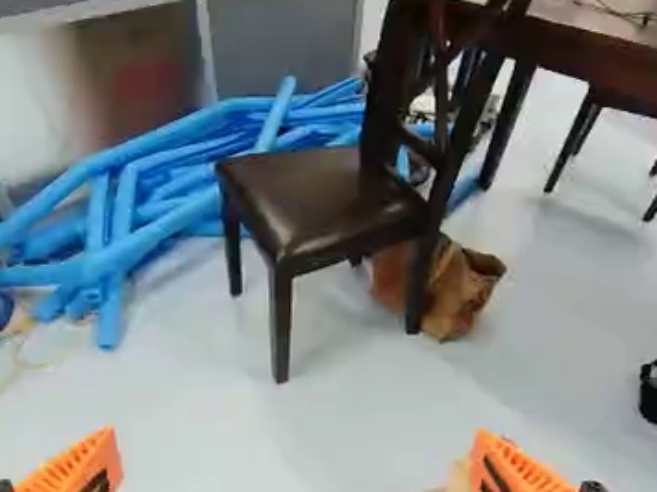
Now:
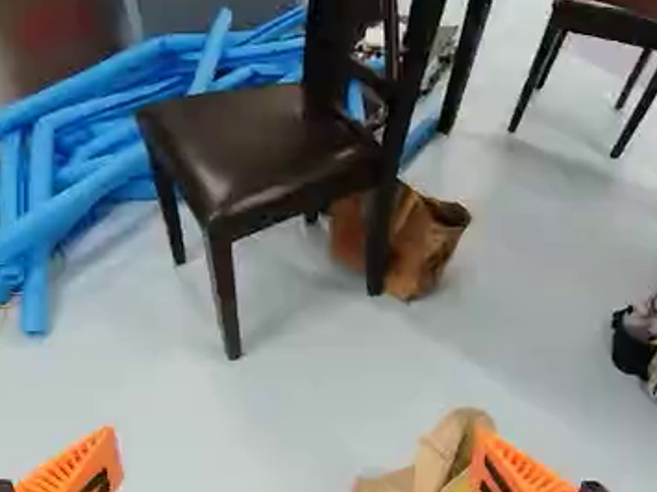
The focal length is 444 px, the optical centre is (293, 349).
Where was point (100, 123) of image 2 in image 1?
[177, 168]
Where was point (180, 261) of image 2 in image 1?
[236, 292]
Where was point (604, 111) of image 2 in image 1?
[638, 177]
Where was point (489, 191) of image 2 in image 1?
[525, 245]
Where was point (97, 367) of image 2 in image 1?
[158, 381]
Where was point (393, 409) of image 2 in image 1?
[425, 440]
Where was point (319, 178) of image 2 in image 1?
[371, 228]
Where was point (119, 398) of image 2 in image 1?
[176, 410]
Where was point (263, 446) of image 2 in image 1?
[304, 463]
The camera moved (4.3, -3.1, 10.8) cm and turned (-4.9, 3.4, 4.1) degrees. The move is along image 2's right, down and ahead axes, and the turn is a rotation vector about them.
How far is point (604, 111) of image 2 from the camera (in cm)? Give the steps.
Same point in image 1: (638, 177)
Lens distortion: small
Corrected for the turn = (638, 177) rotated by (4.9, -3.4, -4.1) degrees = (596, 117)
Parallax in x = 596 − 604 = -8 px, too small to triangulate
Estimated depth ≈ 192.4 cm
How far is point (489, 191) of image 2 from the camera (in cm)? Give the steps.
Same point in image 1: (525, 245)
Lens distortion: small
Corrected for the turn = (525, 245) rotated by (4.9, -3.4, -4.1) degrees = (489, 192)
Parallax in y = 192 − 191 = 1 px, too small to triangulate
Estimated depth ≈ 154.3 cm
